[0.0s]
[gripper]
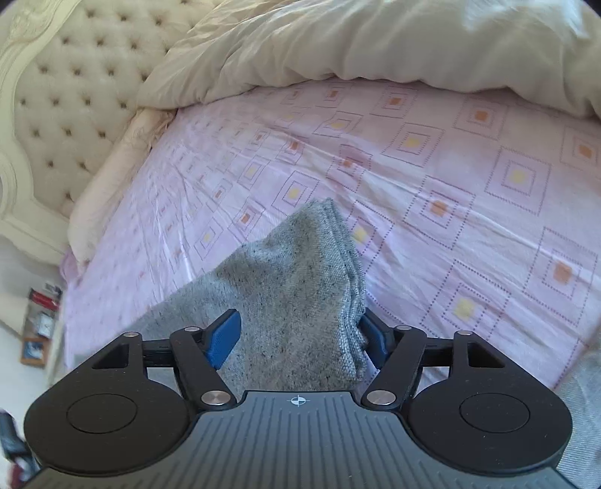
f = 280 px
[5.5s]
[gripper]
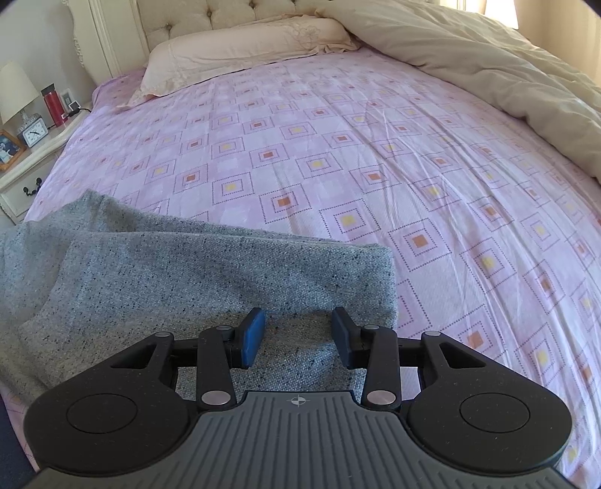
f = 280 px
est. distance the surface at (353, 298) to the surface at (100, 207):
23 cm
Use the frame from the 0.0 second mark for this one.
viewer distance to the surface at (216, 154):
37 cm
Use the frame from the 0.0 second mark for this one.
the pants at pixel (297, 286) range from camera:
15 cm
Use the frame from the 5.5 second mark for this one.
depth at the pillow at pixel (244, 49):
58 cm
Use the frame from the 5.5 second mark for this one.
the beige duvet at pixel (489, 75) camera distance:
36 cm
